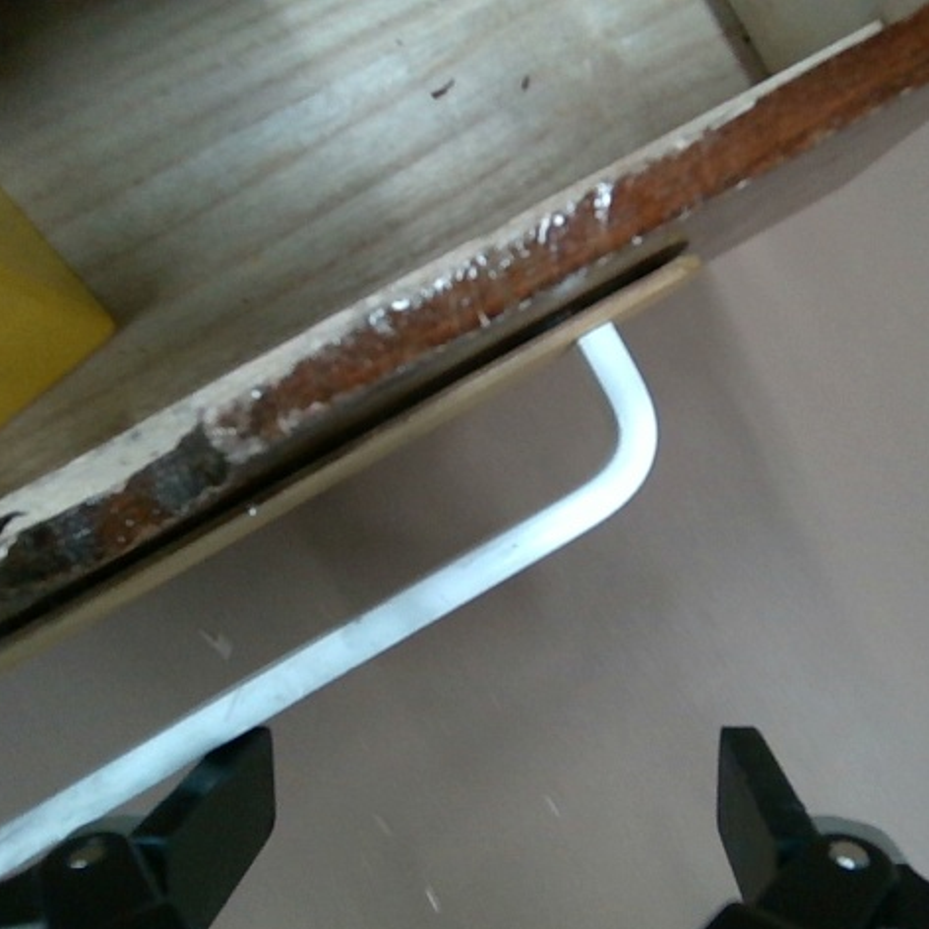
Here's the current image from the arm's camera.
1. In this picture, the handle @ (622, 422) is left of the gripper or right?
A. left
B. right
B
2. In the gripper's frame of reference, is the handle @ (622, 422) up or down from the jaws' axis, and how much?
A. 2.9 inches down
B. 2.9 inches up
B
